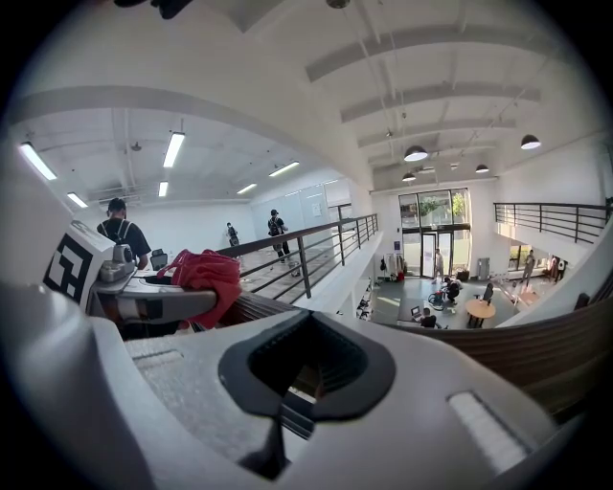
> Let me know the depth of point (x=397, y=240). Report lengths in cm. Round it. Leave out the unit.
645
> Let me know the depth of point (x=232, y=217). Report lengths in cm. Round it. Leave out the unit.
615
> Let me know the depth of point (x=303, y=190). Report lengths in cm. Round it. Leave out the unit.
518
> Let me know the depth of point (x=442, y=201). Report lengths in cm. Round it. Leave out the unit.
523
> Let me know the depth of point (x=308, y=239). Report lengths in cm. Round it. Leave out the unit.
544
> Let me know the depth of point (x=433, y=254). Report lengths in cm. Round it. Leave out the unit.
584
